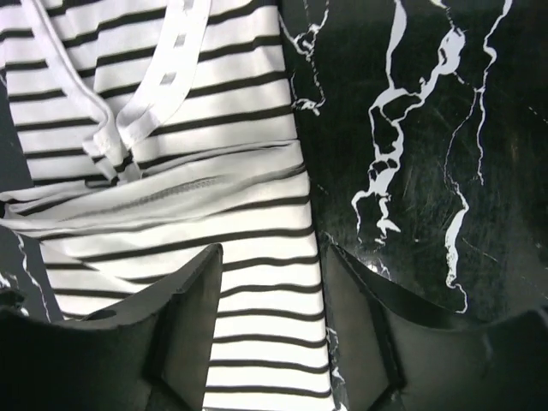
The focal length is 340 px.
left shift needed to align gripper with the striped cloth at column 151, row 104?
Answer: Yes.
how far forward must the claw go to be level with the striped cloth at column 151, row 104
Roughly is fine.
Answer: 97 millimetres.
